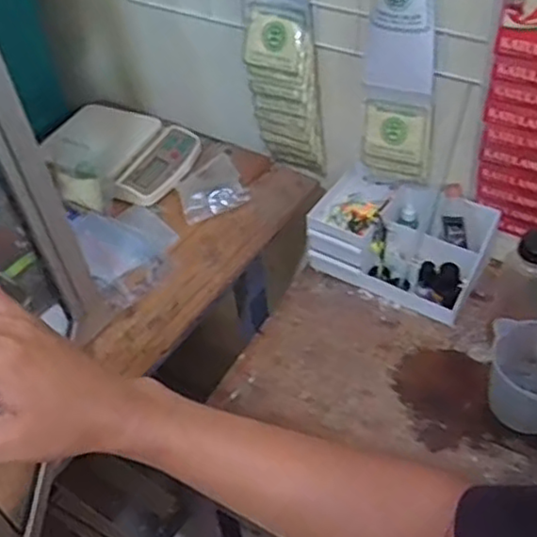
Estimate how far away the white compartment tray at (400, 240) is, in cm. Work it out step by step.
Opposite edges: (310, 209), (480, 274)
Physical size ~ 25.9 cm
Apparent size = sqrt((480 - 310)**2 + (274 - 209)**2) = 182 px
Focal length ~ 670 px
Distance = focal length * physical size / apparent size = 670 * 25.9 / 182 = 95.3 cm
